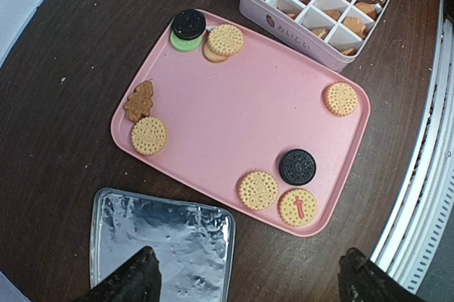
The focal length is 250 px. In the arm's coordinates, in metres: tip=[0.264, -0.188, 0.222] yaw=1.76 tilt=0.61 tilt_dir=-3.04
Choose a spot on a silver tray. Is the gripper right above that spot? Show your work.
Silver tray: pixel (189, 236)
Where the gripper would land: (239, 209)
Offset right in the picture ≈ -0.061 m
Offset up in the picture ≈ -0.037 m
Picture right, in the arm's axes = (cos(yaw), sin(yaw)) = (cos(1.76), sin(1.76)) = (-0.188, 0.982)
Picture up, in the arm's axes = (-sin(yaw), cos(yaw)) = (-0.982, -0.188)
Move = offset right × picture right + offset up × picture up = -0.061 × (-0.188, 0.982) + (-0.037) × (-0.982, -0.188) = (0.048, -0.053) m
New position = tip + move = (0.264, -0.188) + (0.048, -0.053) = (0.312, -0.241) m
Distance to move = √(0.048² + (-0.053)²) = 0.072 m
Lined up (within 0.02 m)? 0.072 ≥ 0.02, so no
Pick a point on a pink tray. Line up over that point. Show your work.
Pink tray: pixel (233, 114)
Where the gripper would land: (239, 209)
Offset right in the picture ≈ -0.008 m
Offset up in the picture ≈ 0.118 m
Picture right, in the arm's axes = (cos(yaw), sin(yaw)) = (cos(1.76), sin(1.76)) = (-0.188, 0.982)
Picture up, in the arm's axes = (-sin(yaw), cos(yaw)) = (-0.982, -0.188)
Move = offset right × picture right + offset up × picture up = -0.008 × (-0.188, 0.982) + 0.118 × (-0.982, -0.188) = (-0.114, -0.030) m
New position = tip + move = (0.264, -0.188) + (-0.114, -0.030) = (0.150, -0.218) m
Distance to move = √((-0.114)² + (-0.030)²) = 0.118 m
Lined up before the move (within 0.02 m)? 0.118 ≥ 0.02, so no
